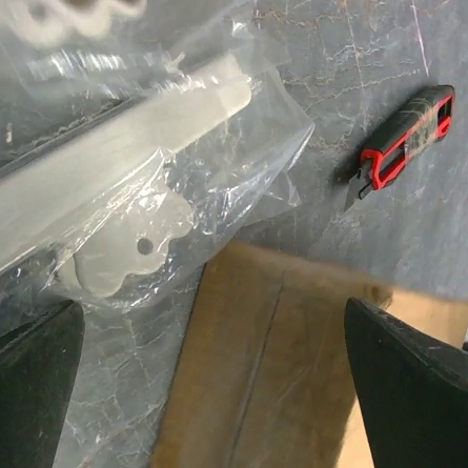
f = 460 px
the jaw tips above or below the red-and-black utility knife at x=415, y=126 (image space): below
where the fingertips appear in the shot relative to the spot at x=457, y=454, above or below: above
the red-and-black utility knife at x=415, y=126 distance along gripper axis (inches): 6.7
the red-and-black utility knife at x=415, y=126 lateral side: right
